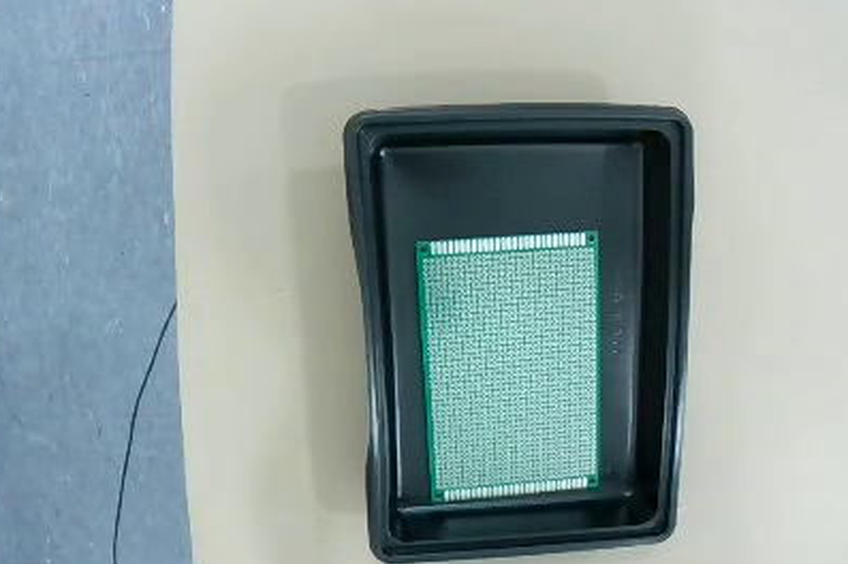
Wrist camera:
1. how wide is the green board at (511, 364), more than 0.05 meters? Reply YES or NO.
YES
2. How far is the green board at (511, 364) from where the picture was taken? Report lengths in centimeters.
33.3 centimeters
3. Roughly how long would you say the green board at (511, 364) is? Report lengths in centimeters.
11.8 centimeters
